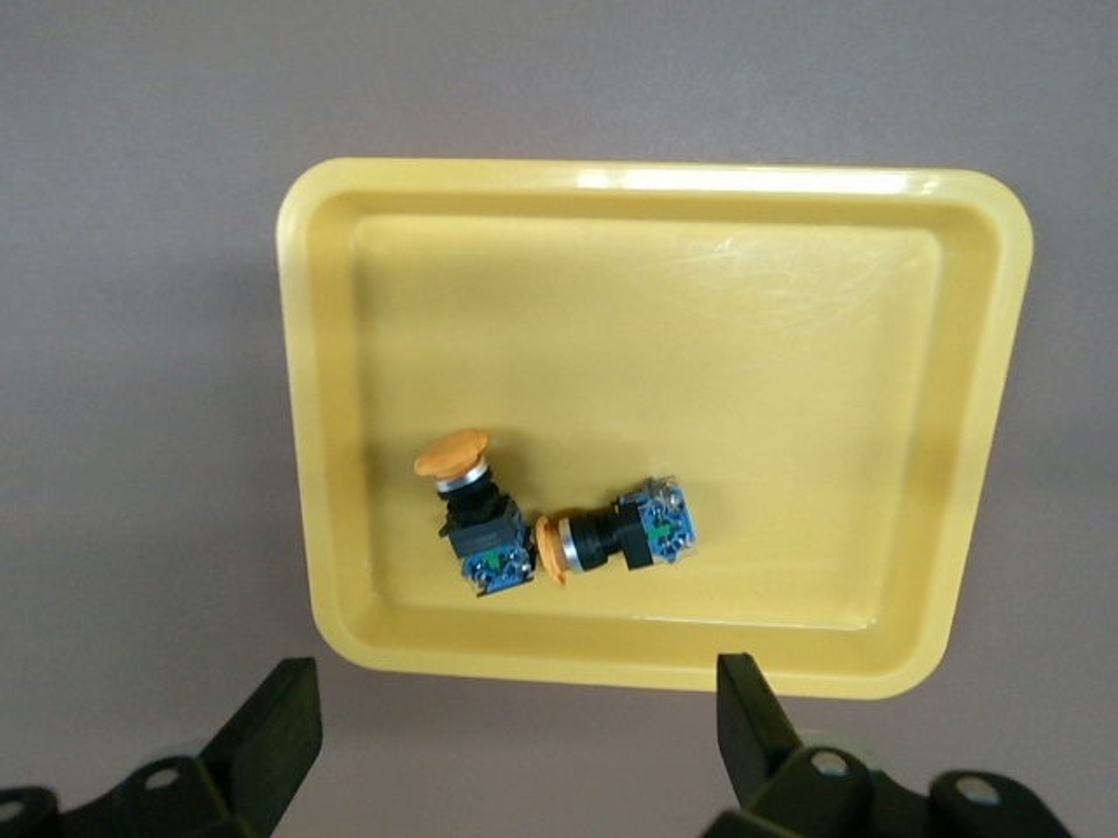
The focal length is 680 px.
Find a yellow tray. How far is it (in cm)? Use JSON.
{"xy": [781, 339], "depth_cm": 32.9}
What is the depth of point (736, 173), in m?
0.288
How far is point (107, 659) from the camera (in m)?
0.412
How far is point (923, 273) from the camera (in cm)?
31.6
